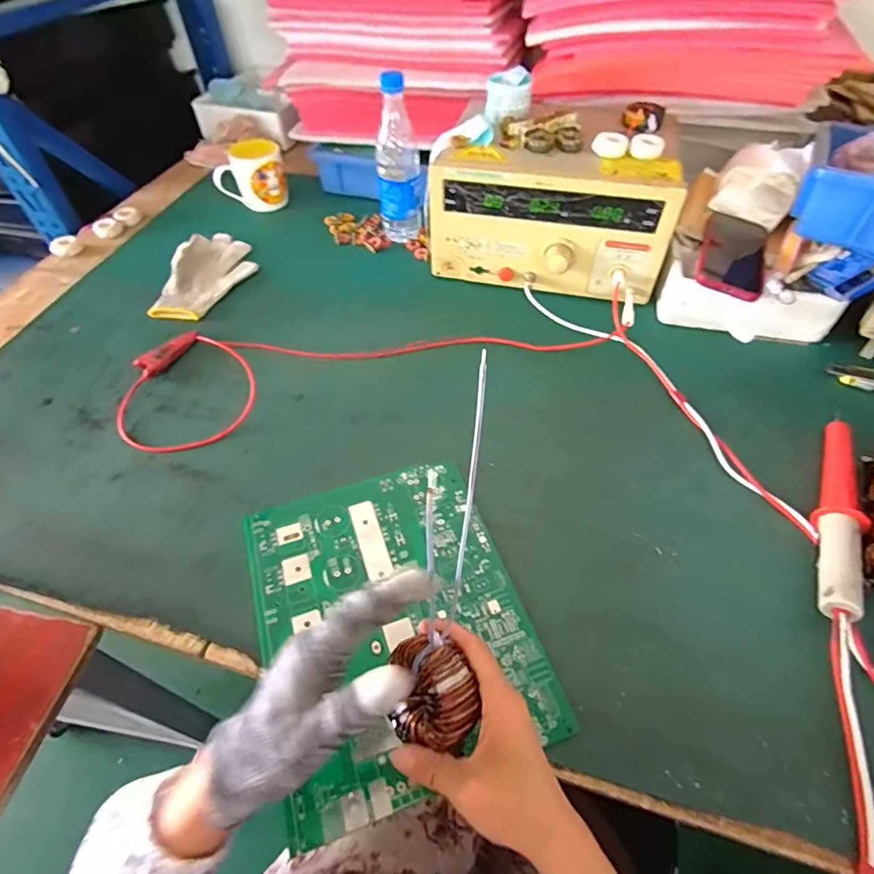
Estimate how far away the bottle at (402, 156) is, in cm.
75.8
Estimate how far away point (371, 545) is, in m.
0.446
